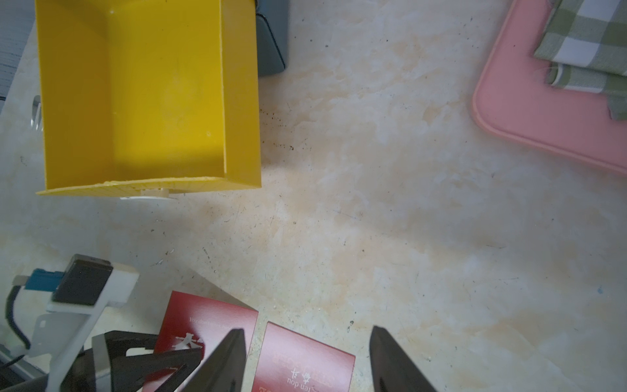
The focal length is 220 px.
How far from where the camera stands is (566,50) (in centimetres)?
19.8

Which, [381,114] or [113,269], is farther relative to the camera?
[381,114]

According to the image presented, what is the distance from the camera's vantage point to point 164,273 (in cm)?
28.6

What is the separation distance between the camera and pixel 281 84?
11.11 inches

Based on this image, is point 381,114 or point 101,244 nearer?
point 381,114

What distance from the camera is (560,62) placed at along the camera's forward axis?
20.1 cm

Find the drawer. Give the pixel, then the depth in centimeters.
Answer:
[146,102], 22.9 centimeters

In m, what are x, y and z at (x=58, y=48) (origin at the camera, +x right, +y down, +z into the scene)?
(-0.226, -0.134, 0.199)

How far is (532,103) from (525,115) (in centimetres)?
1.2

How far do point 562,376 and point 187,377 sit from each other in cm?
33.5

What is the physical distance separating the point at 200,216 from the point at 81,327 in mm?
141

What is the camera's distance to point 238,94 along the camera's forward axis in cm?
16.8

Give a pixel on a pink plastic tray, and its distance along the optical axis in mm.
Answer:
(508, 102), 211 mm

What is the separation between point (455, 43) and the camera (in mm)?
237

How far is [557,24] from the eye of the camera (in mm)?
203

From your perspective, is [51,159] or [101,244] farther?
[101,244]

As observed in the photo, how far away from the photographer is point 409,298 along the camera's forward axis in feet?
0.701

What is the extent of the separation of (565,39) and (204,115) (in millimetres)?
339

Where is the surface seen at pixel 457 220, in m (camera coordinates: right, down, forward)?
(0.143, 0.011, 0.212)
